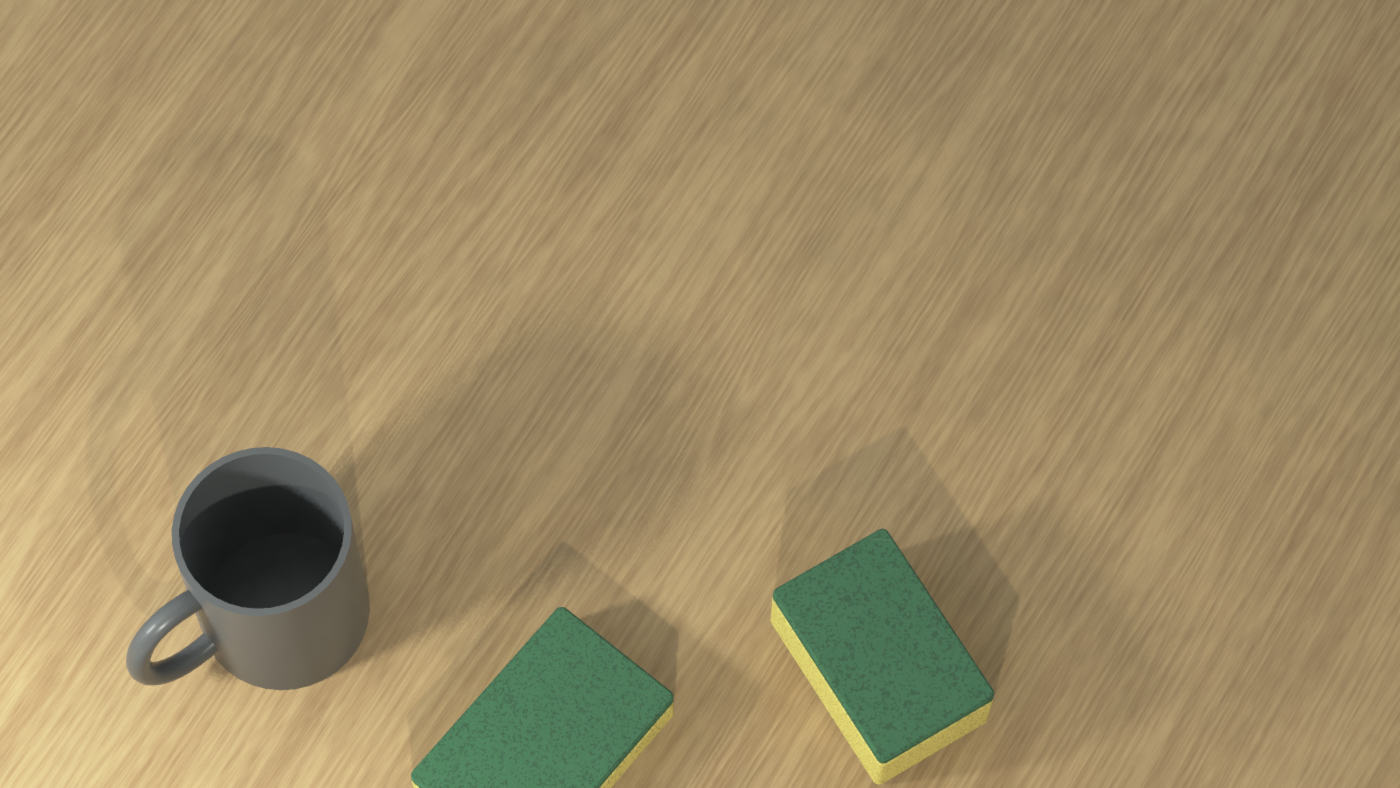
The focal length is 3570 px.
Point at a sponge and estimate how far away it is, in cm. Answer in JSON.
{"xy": [881, 656], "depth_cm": 147.8}
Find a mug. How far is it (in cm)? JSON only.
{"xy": [259, 559], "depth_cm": 152.7}
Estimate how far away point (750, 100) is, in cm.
161.8
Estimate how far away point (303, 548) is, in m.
1.529
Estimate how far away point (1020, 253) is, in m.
1.590
